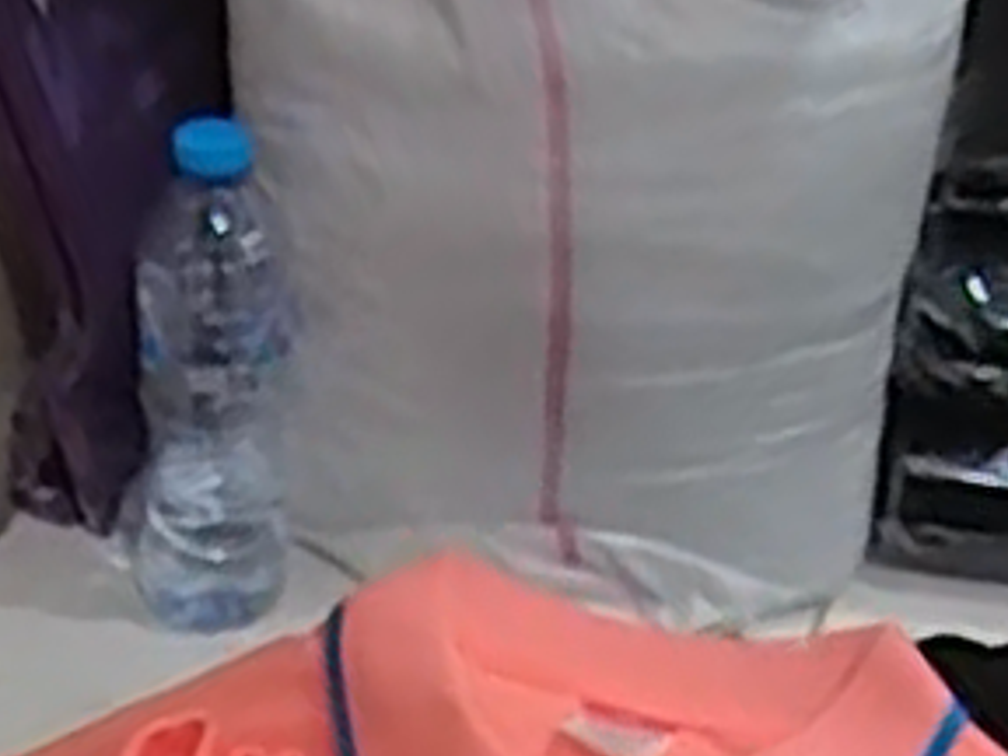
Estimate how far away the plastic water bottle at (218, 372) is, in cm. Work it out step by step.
Edges: (214, 114), (208, 632)
Actual size ≈ 22.9 cm
Size in pixels = sqrt((214 - 208)^2 + (632 - 114)^2) = 518 px
Focal length ≈ 2220 px
Depth = focal length * actual size / size in pixels = 2220 * 22.9 / 518 = 98.1 cm
